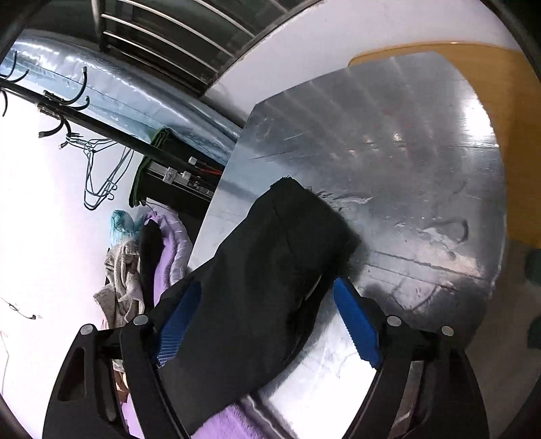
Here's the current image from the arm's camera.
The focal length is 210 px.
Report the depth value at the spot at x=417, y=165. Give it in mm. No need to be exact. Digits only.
121
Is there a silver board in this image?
yes
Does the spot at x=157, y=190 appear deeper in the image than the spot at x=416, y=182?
yes
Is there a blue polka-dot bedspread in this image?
no
